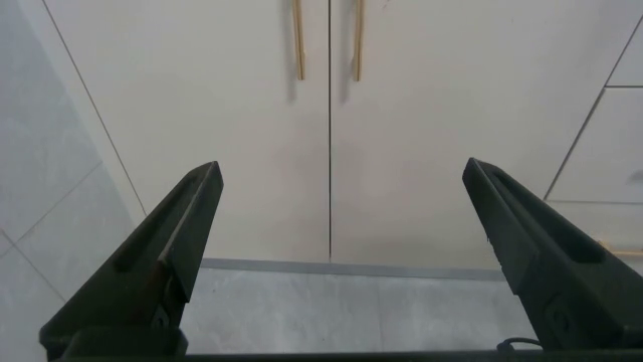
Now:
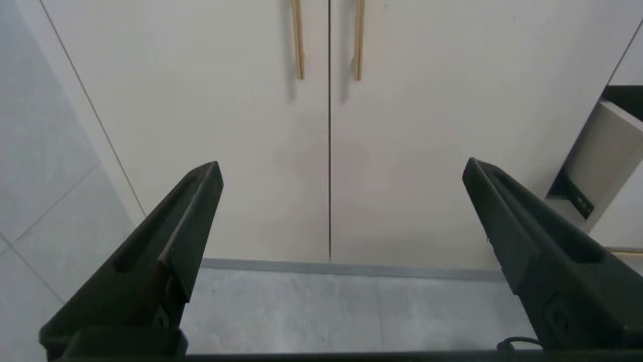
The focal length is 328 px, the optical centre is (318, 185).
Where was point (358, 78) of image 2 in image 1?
[357, 79]
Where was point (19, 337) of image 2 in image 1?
[21, 336]
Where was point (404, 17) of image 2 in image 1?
[404, 19]
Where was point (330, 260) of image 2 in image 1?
[330, 261]
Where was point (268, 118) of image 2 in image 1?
[269, 118]
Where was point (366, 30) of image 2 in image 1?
[366, 32]
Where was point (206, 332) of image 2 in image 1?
[207, 332]
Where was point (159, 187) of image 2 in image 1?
[160, 187]
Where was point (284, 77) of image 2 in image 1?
[285, 78]
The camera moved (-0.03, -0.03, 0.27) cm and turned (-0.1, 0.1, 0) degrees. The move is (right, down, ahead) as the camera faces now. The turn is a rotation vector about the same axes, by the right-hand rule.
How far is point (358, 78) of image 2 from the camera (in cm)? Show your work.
Same point in image 1: (357, 79)
Lens distortion: small
Without the rotation = (357, 79) rotated by (0.1, -0.1, 0) degrees = (356, 78)
Shift in x = 356 − 358 = -2 px, too small to triangulate
Depth by eye ≈ 45.6 cm
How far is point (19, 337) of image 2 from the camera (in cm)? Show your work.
Same point in image 1: (21, 336)
Lens distortion: small
Without the rotation = (21, 336) rotated by (0.1, -0.1, 0) degrees = (20, 336)
Shift in x = 20 − 19 = 1 px, too small to triangulate
Depth by eye ≈ 49.5 cm
